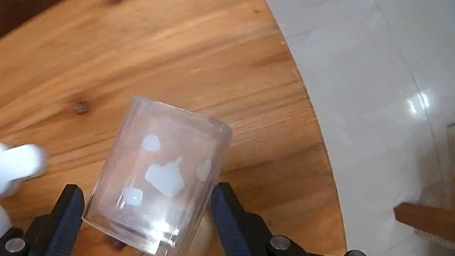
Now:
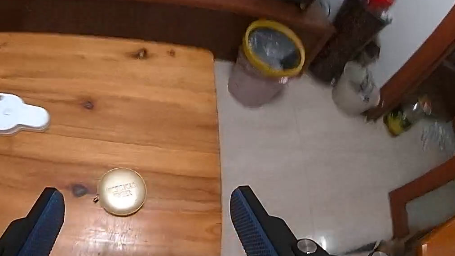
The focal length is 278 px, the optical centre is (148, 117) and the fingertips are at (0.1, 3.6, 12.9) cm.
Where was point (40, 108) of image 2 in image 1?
[25, 146]
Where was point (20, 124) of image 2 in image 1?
[13, 179]
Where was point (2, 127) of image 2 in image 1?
out of view
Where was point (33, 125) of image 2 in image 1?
[27, 174]
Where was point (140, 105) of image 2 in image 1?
[150, 71]
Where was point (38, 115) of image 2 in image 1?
[26, 158]
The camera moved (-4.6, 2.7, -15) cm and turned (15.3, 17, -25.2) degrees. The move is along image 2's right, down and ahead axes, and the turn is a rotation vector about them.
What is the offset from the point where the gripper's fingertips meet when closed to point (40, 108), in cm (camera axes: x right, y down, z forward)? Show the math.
In image 1: (25, 146)
Lens distortion: noticeable, but triangulation still works here
With the camera's turn undone = (25, 146) rotated by (-15.3, -17, 25.2) degrees = (-118, 145)
Shift in x = -118 - 40 = -158 px
Pixels from centre = -118 - 148 = -266 px
Depth = (focal length · move right - pixels from centre · move ahead) / shift = (278 · (-4.6) - (-266) · (-15)) / (-158) = (-1278.8 - 3990) / (-158) = -5268.8 / (-158) = 33.3 cm
Right of the camera ≈ -13.8 cm
Down from the camera ≈ -1.2 cm
Offset = (right, down, depth) - fingertips = (-13.8, -1.2, 33.3) - (0.1, 3.6, 12.9) = (-13.9, -4.8, 20.4) cm
Between the fingers? no
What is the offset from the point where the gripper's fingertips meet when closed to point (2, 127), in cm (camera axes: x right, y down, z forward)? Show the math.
In image 1: out of view, so can't triangulate
Estimated depth ≈ 30.3 cm
Right of the camera ≈ -17.8 cm
Down from the camera ≈ 1.1 cm
Offset = (right, down, depth) - fingertips = (-17.8, 1.1, 30.3) - (0.1, 3.6, 12.9) = (-17.9, -2.5, 17.4) cm
Between the fingers? no
